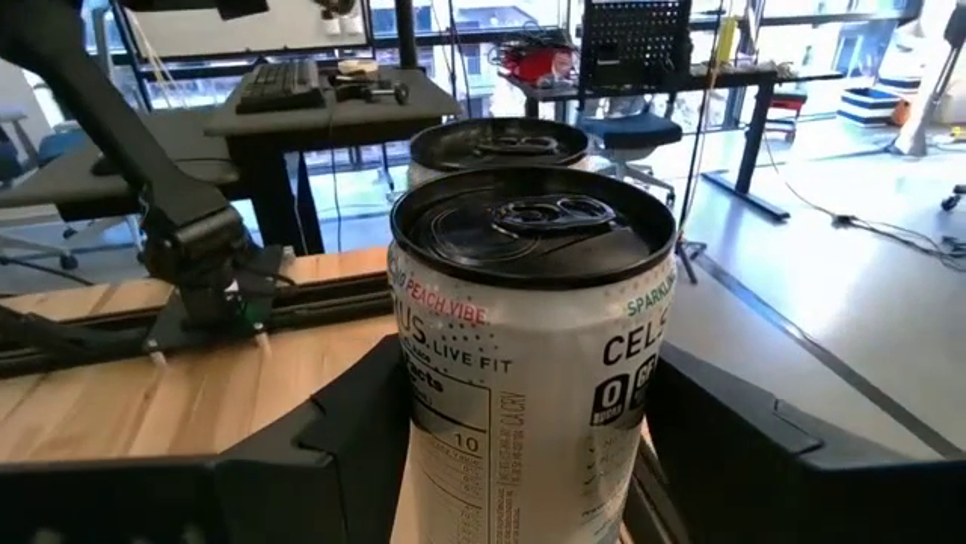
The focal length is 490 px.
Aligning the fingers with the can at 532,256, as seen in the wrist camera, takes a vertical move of 0.029 m up.
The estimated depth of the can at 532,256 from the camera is 0.084 m.
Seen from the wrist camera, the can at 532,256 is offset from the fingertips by 0.004 m to the left.
